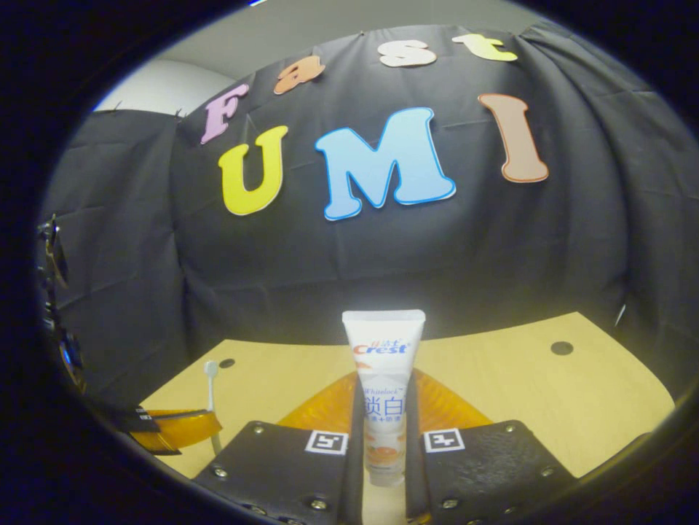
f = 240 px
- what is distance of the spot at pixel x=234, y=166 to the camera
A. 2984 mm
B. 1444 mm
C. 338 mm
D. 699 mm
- D. 699 mm
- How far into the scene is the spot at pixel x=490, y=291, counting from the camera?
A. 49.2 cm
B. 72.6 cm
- A. 49.2 cm
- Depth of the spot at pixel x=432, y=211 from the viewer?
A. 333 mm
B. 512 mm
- B. 512 mm
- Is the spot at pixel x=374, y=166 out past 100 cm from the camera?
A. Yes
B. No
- B. No
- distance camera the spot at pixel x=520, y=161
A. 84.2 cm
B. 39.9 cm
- B. 39.9 cm
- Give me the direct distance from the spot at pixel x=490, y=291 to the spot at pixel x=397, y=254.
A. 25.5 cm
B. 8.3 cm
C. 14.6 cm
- A. 25.5 cm
